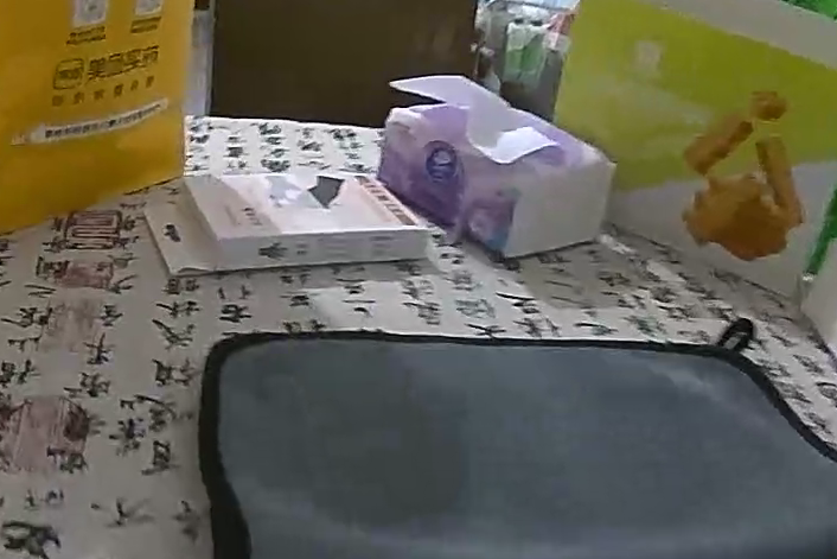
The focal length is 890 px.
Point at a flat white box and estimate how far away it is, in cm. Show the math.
Location: (293, 221)
Endpoints: (148, 226), (408, 210)
Size in pixels = sqrt((408 - 148)^2 + (226 - 210)^2) = 260 px
True size ≈ 15.9 cm
Depth = focal length * true size / size in pixels = 890 * 15.9 / 260 = 54.4 cm
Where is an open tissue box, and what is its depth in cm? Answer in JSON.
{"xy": [490, 175], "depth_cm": 53.2}
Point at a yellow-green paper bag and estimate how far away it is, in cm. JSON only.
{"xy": [714, 126], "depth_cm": 55.4}
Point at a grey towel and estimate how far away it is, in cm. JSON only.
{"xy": [525, 481], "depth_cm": 35.0}
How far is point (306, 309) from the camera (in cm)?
46.8
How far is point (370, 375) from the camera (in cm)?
40.4
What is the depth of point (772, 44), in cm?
51.7
